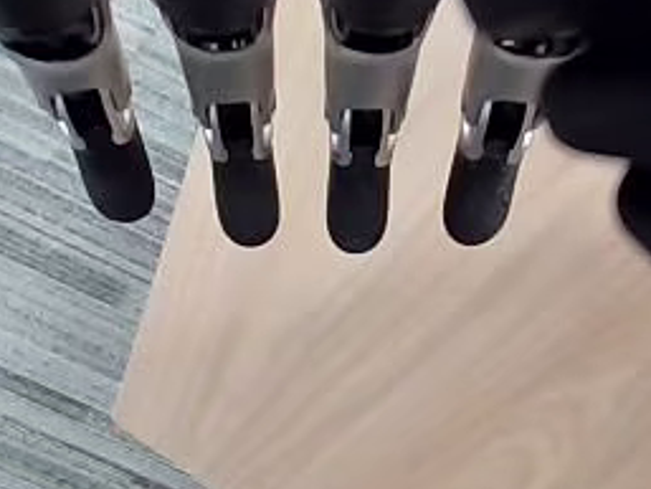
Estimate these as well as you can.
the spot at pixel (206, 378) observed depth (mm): 476
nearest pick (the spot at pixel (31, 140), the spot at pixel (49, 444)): spot at pixel (49, 444)
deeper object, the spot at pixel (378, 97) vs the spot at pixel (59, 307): spot at pixel (59, 307)
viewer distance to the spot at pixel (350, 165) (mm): 168
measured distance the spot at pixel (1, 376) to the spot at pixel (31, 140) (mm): 276
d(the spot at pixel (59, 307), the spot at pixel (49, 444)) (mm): 136
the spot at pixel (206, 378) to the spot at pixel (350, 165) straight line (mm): 334
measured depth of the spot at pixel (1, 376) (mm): 630
